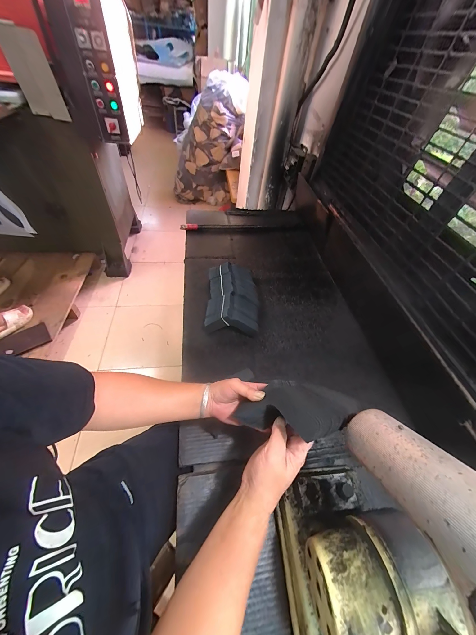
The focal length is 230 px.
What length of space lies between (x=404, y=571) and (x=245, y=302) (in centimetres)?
57.5

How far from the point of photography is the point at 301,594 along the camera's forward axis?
0.34m

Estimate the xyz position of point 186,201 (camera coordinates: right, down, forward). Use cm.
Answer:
(-56.3, -128.1, 250.7)

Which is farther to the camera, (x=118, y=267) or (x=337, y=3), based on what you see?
(x=118, y=267)

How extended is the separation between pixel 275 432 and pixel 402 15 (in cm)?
100.7

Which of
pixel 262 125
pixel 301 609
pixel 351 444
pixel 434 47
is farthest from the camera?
pixel 262 125

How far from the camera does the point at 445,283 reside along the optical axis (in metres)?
0.47

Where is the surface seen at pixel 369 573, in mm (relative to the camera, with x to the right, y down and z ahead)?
(148, 289, 257)

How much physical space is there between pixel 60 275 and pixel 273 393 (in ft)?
6.00

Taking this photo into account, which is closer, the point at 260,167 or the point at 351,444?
the point at 351,444

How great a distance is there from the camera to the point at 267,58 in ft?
3.33

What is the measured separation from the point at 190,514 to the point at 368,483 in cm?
36.2

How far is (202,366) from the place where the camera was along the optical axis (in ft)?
2.03

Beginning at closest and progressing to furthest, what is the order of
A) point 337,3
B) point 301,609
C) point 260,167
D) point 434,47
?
point 301,609, point 434,47, point 337,3, point 260,167

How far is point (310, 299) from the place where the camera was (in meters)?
0.79

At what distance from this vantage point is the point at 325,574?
26.3 centimetres

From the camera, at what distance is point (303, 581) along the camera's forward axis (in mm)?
345

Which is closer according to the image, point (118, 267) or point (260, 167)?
point (260, 167)

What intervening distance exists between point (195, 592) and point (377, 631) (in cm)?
19.3

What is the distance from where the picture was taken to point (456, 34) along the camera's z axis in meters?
0.43

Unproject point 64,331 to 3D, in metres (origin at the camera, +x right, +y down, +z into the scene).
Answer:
(-1.146, 0.089, 1.498)

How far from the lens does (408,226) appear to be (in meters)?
0.55

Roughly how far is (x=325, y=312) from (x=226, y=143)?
1989mm
